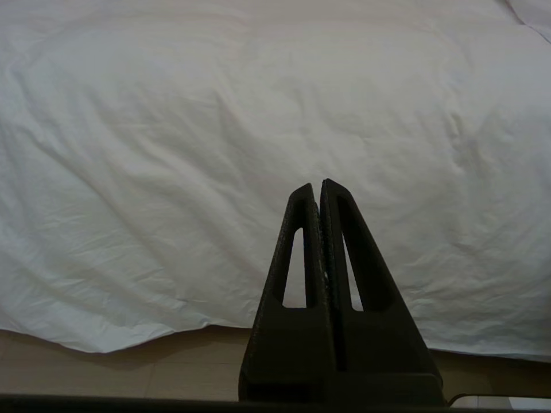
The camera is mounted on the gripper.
The z-distance from the camera to the spot at pixel [18, 217] is 20.9 inches.
From the look of it, the spot at pixel [12, 103] is 19.7 inches from the camera.
Along the camera's viewing axis, the spot at pixel [166, 228] is 21.2 inches out.
As the crow flies, the spot at pixel [530, 176] to the spot at pixel [166, 228] is 19.6 inches.
In the depth comparison of the spot at pixel [228, 133] and the spot at pixel [134, 381], the closer one is the spot at pixel [228, 133].
